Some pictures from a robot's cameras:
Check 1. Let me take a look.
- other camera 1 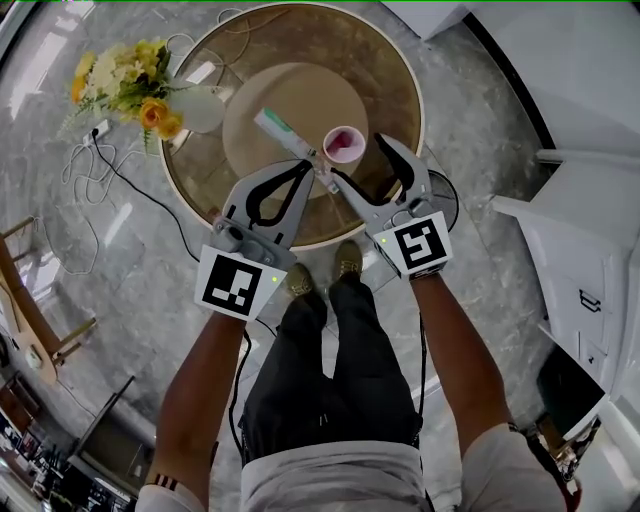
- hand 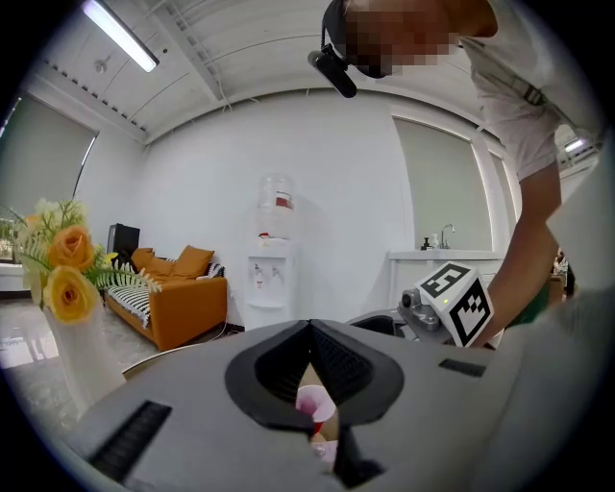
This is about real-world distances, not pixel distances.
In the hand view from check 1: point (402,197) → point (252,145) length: 160.5 cm
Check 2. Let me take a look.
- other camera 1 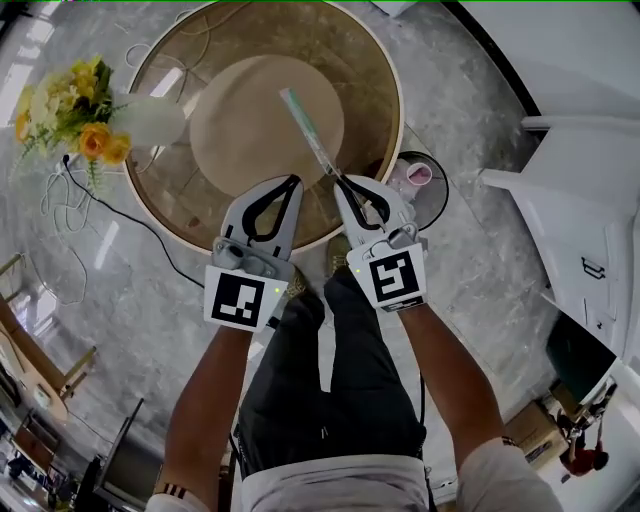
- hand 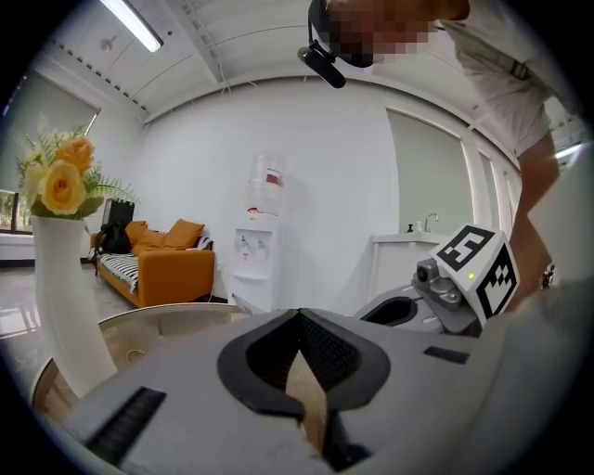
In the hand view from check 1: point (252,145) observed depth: 133.4 cm
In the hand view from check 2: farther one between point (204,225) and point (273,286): Point (204,225)
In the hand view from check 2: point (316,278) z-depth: 113.5 cm
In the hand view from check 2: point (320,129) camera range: 119.6 cm
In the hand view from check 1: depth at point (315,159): 123.7 cm
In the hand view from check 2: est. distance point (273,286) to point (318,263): 44.2 cm
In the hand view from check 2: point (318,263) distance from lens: 114.0 cm
